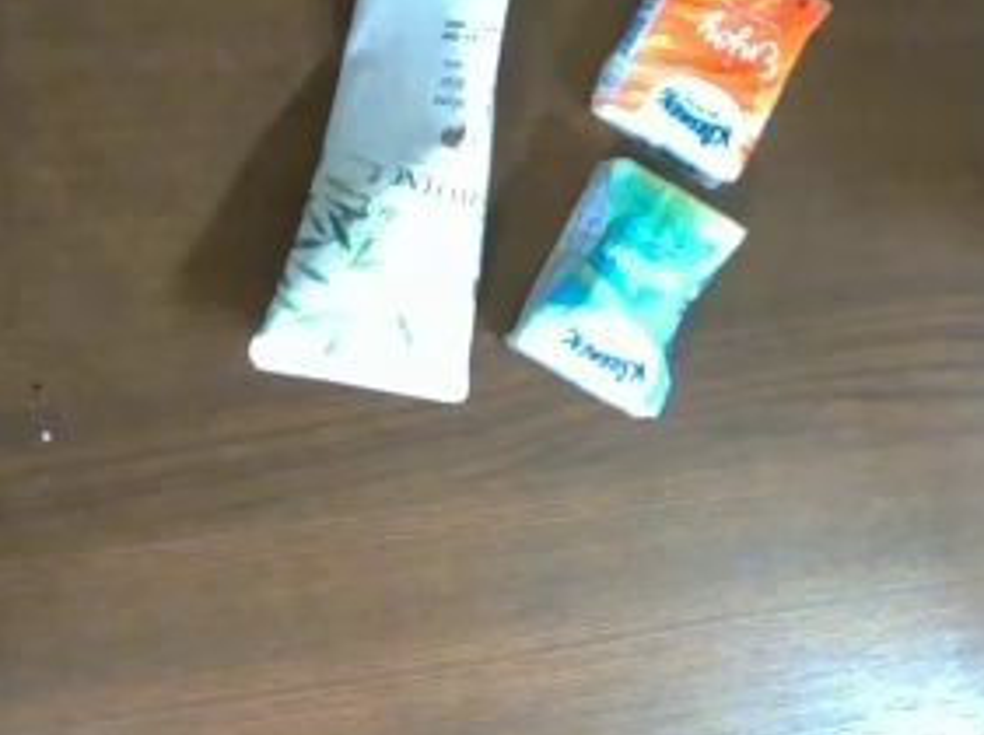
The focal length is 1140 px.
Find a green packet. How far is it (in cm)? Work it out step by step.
Location: (649, 243)
Edges: (578, 382), (681, 192)
Span in the image = sqrt((681 - 578)^2 + (382 - 192)^2) = 216 px
Physical span: about 7.0 cm
Depth = focal length * physical span / span in the image = 1140 * 7.0 / 216 = 36.9 cm
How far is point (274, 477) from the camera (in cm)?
37.2
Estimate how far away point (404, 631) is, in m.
0.379
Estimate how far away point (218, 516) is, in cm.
36.8
